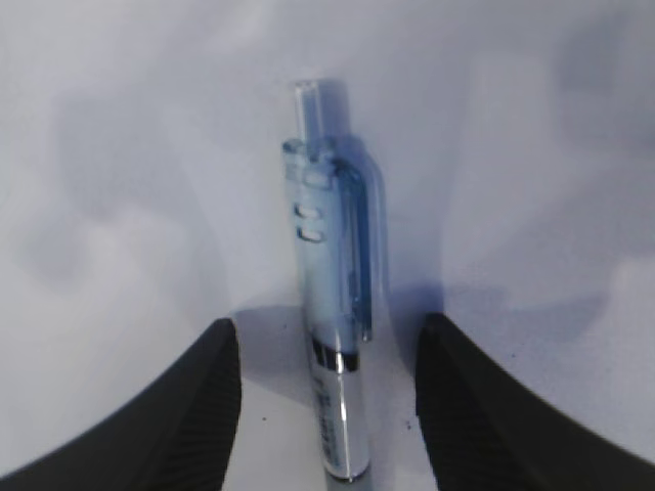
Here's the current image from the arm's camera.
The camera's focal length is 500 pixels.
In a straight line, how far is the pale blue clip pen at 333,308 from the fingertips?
1.6 cm
